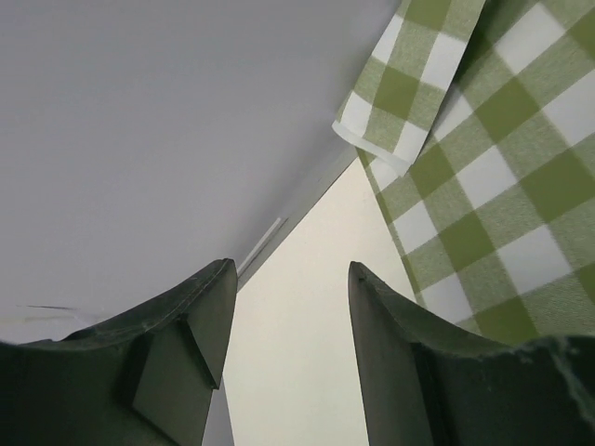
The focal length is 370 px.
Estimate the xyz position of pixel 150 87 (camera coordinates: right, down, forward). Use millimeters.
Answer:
(-89, -84, 219)

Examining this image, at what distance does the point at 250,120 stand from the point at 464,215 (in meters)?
0.157

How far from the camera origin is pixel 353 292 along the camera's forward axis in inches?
5.06

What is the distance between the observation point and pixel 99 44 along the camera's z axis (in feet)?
0.627

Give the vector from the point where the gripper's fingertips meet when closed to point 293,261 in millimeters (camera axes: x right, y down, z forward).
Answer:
(0, 14, 175)

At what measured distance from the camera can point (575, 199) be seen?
0.153 meters

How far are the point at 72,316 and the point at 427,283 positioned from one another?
380mm

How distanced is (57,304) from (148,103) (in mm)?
266

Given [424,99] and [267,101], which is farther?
[267,101]

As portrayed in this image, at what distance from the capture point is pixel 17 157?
0.230m

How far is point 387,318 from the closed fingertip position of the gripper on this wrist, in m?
0.069

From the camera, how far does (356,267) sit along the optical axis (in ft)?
0.431

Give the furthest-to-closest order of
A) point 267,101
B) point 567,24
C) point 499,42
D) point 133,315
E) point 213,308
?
point 267,101
point 499,42
point 567,24
point 213,308
point 133,315

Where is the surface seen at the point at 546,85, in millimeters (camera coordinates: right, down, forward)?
(114, -65, 166)

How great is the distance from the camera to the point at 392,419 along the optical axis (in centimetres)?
7.3

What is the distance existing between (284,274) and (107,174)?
6.53 inches

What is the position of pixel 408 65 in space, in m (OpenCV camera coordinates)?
(0.067, -0.098, 0.219)

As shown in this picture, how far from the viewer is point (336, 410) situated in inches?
10.38

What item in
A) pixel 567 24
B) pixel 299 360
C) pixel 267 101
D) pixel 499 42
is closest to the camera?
pixel 567 24

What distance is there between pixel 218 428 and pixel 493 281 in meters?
0.362

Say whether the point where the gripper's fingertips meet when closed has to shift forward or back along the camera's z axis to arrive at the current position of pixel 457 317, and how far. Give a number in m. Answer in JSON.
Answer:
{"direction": "forward", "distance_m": 0.044}

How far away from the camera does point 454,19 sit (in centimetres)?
19.5

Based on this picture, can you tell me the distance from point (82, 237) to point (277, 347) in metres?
0.194

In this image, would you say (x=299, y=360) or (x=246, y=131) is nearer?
(x=246, y=131)

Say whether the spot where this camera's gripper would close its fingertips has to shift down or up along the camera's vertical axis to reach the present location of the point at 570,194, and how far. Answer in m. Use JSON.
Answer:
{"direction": "up", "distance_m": 0.030}

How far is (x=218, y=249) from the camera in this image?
38.5 cm
